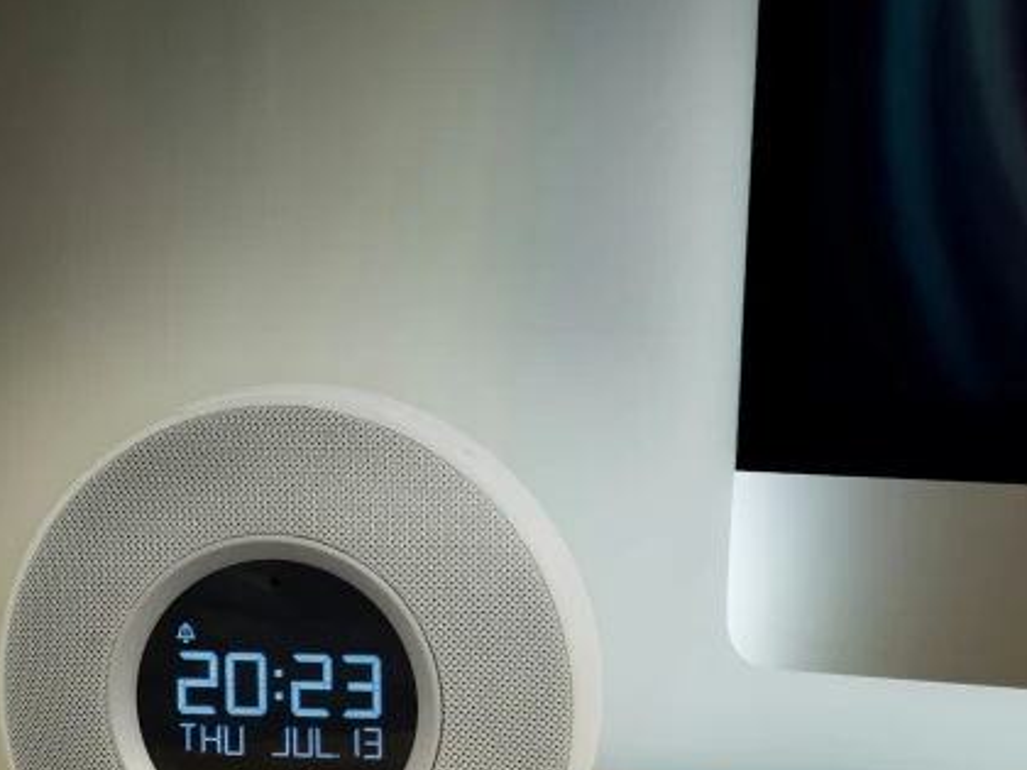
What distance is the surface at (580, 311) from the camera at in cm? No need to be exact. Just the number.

142

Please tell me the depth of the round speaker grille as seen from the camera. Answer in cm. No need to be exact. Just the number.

108

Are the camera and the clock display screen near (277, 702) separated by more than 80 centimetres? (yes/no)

yes

